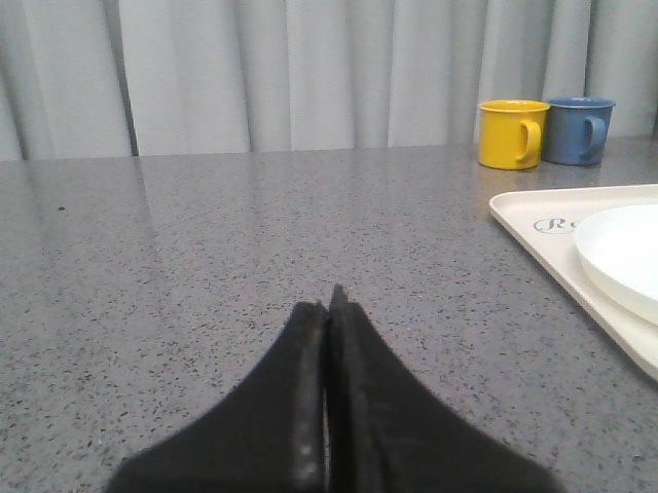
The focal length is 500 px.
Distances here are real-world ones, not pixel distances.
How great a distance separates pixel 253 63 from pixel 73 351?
479mm

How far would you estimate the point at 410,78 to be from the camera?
67.1 centimetres

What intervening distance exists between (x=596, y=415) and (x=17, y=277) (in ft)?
1.205

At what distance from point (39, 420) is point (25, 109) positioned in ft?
1.866

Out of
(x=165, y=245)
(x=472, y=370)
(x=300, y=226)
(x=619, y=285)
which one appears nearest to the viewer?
(x=472, y=370)

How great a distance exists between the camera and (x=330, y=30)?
2.099ft

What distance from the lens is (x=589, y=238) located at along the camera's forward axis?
13.84 inches

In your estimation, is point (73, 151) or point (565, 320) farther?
point (73, 151)

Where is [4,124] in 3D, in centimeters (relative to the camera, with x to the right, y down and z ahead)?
(-42.4, -12.9, 66.2)

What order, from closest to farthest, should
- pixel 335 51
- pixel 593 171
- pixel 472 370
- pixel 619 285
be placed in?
1. pixel 472 370
2. pixel 619 285
3. pixel 593 171
4. pixel 335 51

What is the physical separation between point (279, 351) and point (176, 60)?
62.4cm

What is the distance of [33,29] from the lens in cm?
61.8

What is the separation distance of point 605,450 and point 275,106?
573 millimetres

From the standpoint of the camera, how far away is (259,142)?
0.701 metres

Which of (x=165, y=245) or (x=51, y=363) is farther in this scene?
(x=165, y=245)

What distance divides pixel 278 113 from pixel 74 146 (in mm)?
275

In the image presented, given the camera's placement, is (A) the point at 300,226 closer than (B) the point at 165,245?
No

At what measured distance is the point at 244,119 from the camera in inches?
26.75

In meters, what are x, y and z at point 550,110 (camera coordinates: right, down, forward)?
(0.254, -0.130, 0.584)

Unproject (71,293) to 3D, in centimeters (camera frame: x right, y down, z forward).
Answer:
(-17.1, 4.6, 33.6)

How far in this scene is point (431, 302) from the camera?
30.8cm

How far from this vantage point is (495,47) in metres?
0.658

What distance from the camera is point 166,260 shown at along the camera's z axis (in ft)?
1.245
